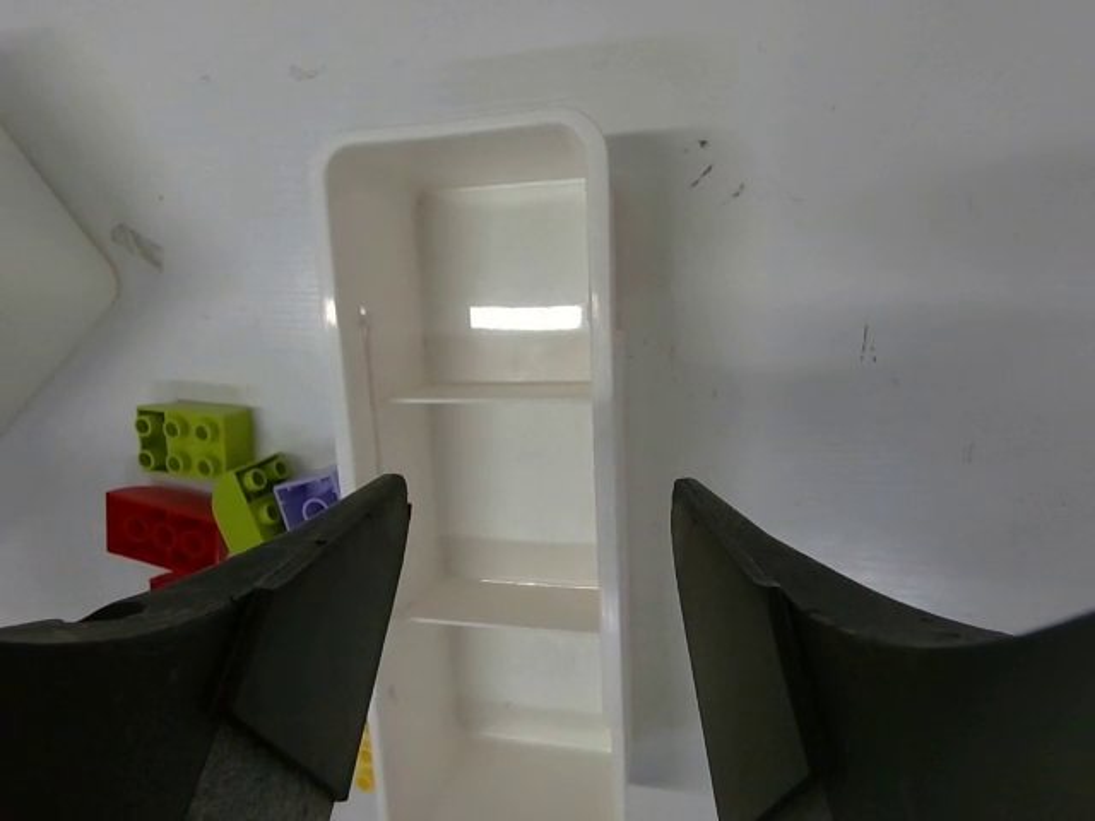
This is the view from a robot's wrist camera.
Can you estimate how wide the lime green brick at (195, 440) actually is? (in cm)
Roughly 3.4 centimetres.

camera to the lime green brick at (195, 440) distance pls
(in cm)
Roughly 29.8 centimetres.

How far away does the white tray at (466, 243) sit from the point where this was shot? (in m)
Roughly 0.269 metres.

